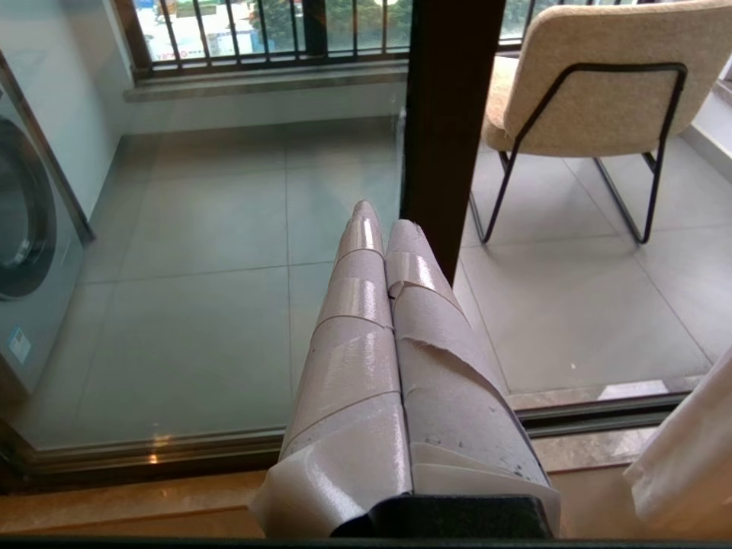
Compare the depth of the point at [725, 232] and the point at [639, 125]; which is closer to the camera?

point at [639, 125]

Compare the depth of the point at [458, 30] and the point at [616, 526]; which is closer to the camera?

point at [458, 30]

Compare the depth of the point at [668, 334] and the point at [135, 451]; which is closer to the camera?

point at [135, 451]

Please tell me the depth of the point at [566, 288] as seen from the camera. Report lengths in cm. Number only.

161

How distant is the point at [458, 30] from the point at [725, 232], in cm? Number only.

175

